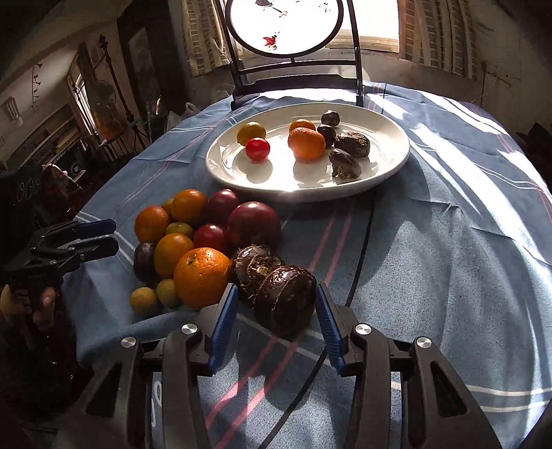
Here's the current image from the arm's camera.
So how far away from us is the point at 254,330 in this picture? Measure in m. 0.132
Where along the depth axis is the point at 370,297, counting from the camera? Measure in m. 0.130
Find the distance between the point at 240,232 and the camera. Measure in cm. 15.3
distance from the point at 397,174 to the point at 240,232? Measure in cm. 18.0
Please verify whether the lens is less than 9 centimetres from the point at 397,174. No.
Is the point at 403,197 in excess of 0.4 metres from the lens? No.
